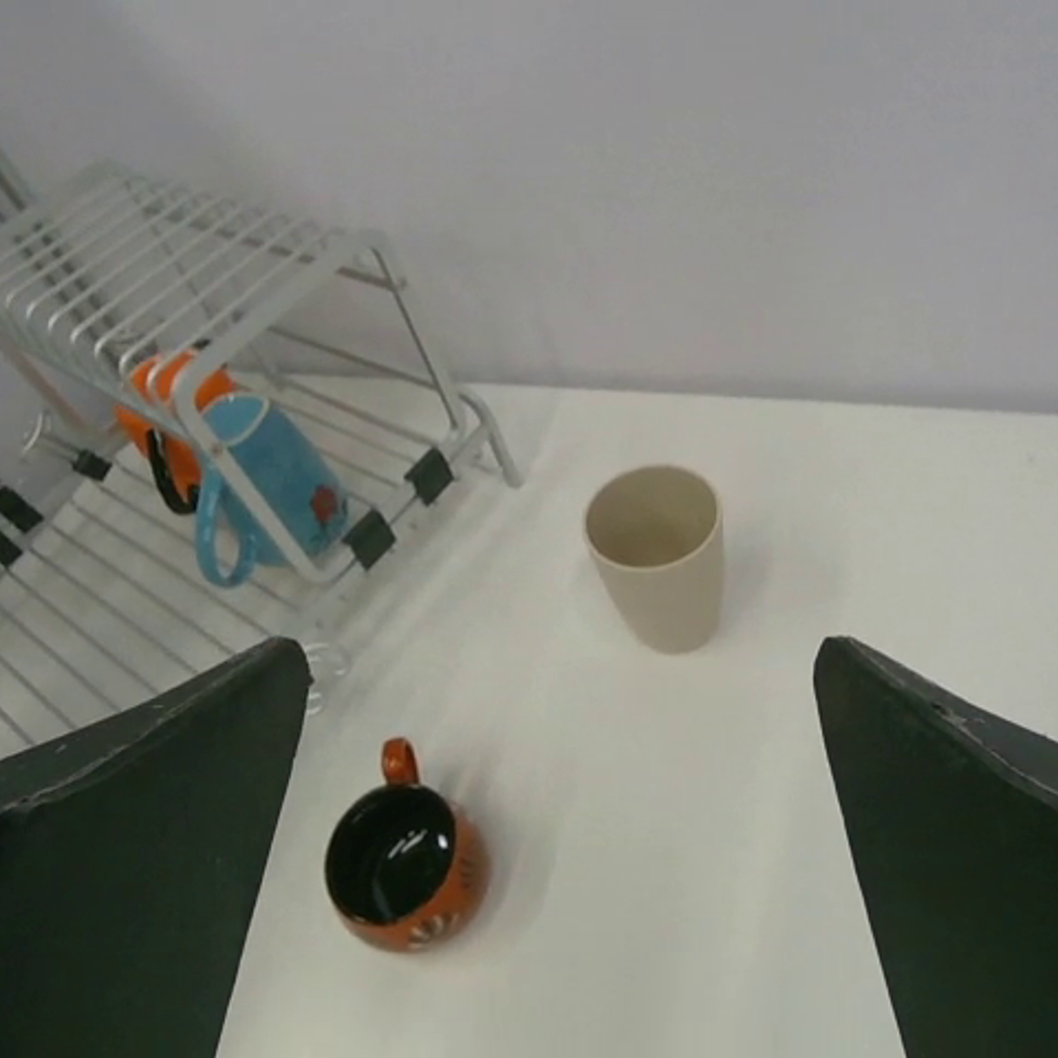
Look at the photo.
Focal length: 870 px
**Jaw opening for the orange mug at pixel (406, 854), in inches? Format: JSON**
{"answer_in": 3}

**Which is nearer to the camera, would you say: the orange mug at pixel (406, 854) or the dish rack? Format: JSON**
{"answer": "orange mug"}

